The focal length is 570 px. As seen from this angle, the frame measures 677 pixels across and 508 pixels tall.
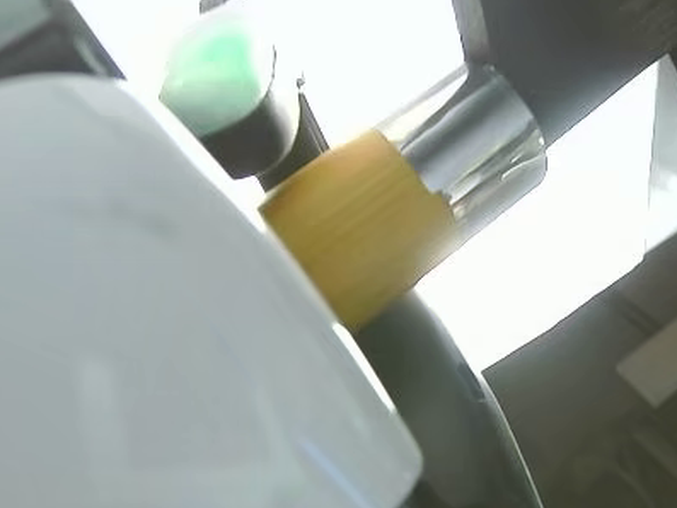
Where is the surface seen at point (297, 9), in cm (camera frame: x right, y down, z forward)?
(-2.6, -16.1, 39.1)

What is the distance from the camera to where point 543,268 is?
0.685m

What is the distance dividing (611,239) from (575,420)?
159.5 cm

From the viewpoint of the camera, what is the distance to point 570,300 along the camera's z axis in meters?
0.750

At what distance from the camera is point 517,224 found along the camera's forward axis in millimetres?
619

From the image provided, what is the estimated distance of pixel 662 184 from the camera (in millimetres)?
668

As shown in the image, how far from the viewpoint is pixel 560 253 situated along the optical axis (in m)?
0.678

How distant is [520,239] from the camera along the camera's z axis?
637 millimetres

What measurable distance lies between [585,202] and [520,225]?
0.306ft

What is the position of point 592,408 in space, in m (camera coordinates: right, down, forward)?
(0.978, 0.594, 2.032)

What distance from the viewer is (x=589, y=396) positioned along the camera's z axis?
203.1 cm

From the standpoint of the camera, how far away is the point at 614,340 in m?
2.014

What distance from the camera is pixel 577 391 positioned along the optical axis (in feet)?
6.681

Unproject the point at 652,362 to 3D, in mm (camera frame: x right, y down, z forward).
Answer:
(1139, 390, 1891)
